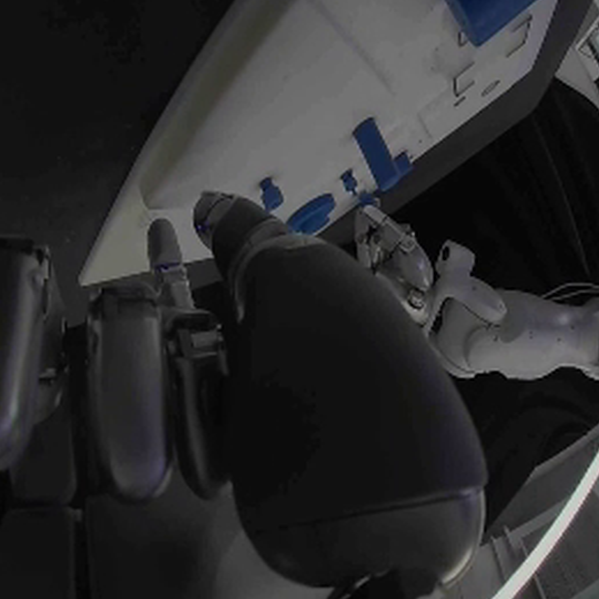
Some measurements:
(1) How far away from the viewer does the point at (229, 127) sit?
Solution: Approximately 11.7 centimeters
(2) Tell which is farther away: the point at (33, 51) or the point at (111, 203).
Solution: The point at (111, 203)
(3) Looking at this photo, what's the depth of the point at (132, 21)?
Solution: Approximately 7.3 centimeters
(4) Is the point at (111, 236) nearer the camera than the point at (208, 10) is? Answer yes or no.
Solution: No
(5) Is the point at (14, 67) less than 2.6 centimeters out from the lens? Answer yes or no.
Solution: No
